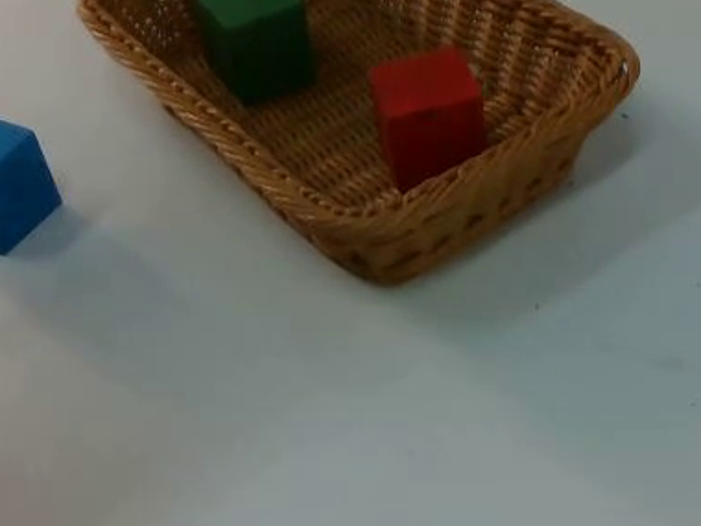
Of the surface at (434, 370) and the surface at (83, 259), the one sitting further away is the surface at (83, 259).
Of the surface at (281, 67) and the surface at (447, 466), the one sitting further away is the surface at (281, 67).
Of the surface at (683, 168) and the surface at (334, 519), the one sitting further away is the surface at (683, 168).
Measured from the camera, the surface at (517, 403) is 501 millimeters away.
The estimated distance from the surface at (434, 370) to the surface at (281, 67) is 231 millimeters.
